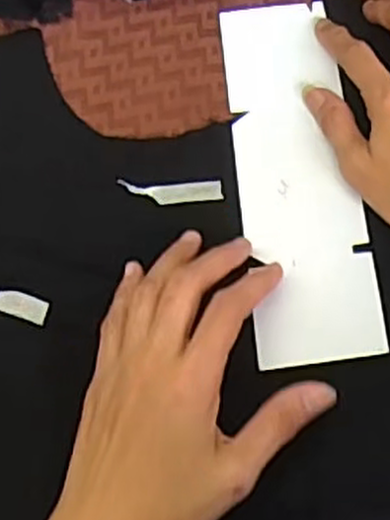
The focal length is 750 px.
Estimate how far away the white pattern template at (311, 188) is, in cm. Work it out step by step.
Endpoints: (283, 4), (325, 363)
Actual size: about 21.7 cm
Apparent size = sqrt((325 - 283)^2 + (363 - 4)^2) = 361 px
Distance = focal length * actual size / apparent size = 750 * 21.7 / 361 = 45.1 cm
